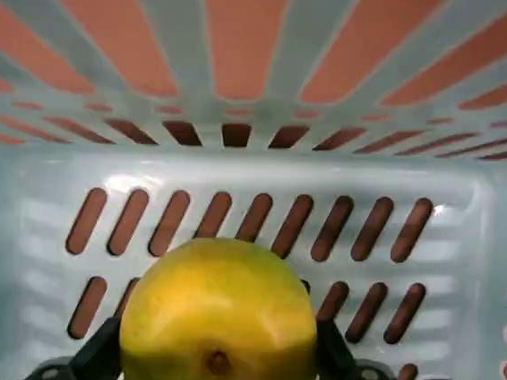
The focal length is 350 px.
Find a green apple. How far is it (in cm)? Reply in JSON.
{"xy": [219, 325], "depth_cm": 11.4}
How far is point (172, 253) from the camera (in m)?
0.133
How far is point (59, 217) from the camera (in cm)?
18.2
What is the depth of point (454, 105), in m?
0.086
